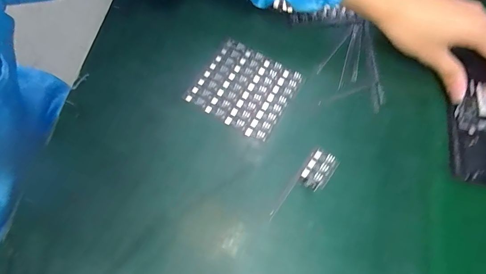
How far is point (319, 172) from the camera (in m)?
0.341
